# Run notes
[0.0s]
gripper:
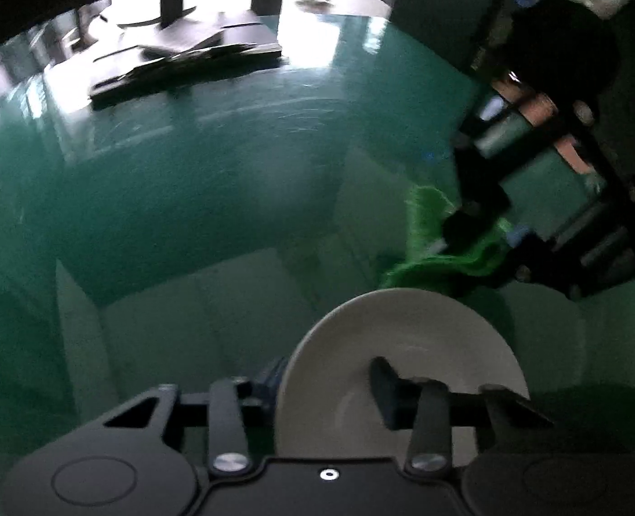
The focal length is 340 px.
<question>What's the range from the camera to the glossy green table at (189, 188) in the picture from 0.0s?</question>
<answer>0.214m</answer>
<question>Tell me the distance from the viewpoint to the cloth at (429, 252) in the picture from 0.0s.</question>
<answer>0.144m</answer>
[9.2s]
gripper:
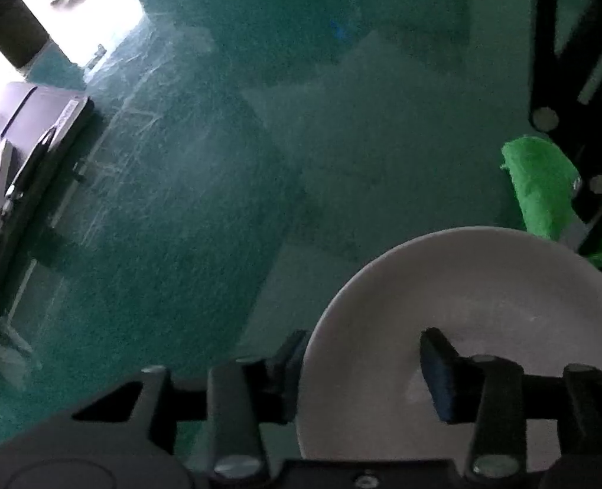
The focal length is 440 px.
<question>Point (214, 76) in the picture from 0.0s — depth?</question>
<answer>0.294m</answer>
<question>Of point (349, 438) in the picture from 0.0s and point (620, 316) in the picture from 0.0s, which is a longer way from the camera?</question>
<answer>point (620, 316) in the picture from 0.0s</answer>
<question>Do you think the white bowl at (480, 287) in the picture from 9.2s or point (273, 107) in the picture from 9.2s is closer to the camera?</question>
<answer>the white bowl at (480, 287) in the picture from 9.2s</answer>
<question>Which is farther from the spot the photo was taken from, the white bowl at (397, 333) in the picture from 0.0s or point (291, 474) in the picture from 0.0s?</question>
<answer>the white bowl at (397, 333) in the picture from 0.0s</answer>
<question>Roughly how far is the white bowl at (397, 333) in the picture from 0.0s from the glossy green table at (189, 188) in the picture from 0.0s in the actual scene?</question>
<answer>0.163m</answer>
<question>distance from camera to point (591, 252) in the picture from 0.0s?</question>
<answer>0.104m</answer>
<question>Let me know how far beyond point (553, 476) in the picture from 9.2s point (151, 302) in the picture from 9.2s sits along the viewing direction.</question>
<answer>0.167m</answer>
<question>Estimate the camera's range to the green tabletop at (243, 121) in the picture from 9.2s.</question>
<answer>0.244m</answer>
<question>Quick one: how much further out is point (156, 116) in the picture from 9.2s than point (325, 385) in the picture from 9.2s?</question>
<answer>0.146m</answer>
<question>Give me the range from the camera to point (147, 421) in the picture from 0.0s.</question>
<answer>0.076m</answer>
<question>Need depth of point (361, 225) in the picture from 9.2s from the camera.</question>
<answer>0.199m</answer>
